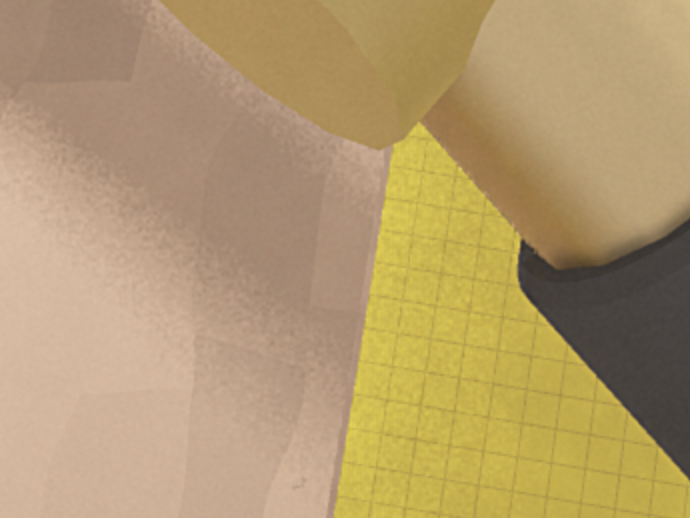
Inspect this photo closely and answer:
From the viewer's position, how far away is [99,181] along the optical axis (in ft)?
1.76

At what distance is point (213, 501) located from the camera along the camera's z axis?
1.713ft

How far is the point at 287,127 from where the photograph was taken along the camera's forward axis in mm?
543

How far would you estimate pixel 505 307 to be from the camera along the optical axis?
52.43 inches

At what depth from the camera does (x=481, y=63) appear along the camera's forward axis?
0.907ft

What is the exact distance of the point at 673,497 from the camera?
131.3 cm
